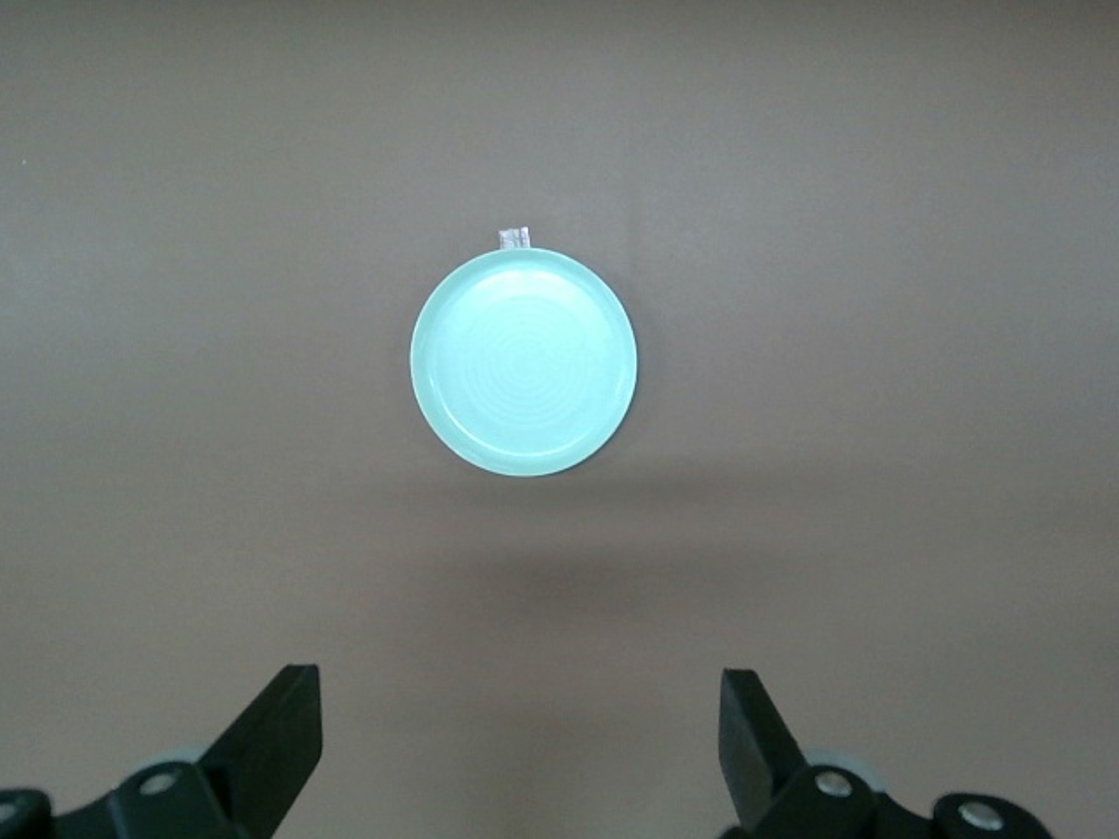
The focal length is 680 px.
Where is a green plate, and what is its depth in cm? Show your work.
Position in the image: (525, 362)
Endpoints: (442, 281), (604, 443)
Span in pixels = √((604 − 442)² + (443 − 281)²) = 229 px
Physical span ≈ 18.6 cm
Distance = focal length × physical span ÷ span in pixels = 680 × 18.6 ÷ 229 = 55.2 cm
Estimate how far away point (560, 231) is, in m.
0.55
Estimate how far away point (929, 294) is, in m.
0.53
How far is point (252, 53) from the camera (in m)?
0.55
